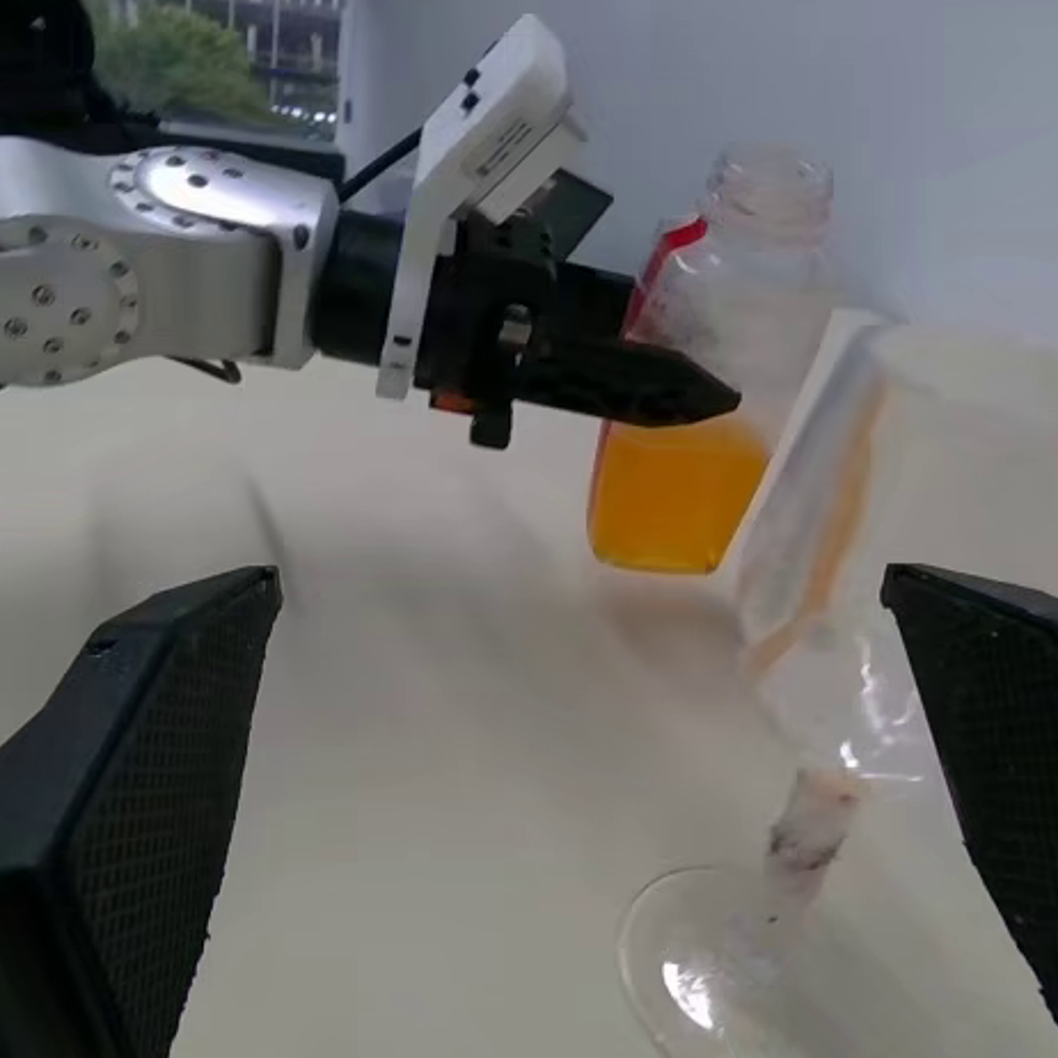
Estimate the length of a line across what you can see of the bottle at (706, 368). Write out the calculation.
Physical span ≈ 16.4 cm
Opposite edges: (628, 566), (794, 151)
Span in pixels = √((794 − 628)² + (566 − 151)²) = 447 px
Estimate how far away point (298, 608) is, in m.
0.335
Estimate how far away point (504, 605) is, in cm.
35.4
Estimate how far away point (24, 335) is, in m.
0.262
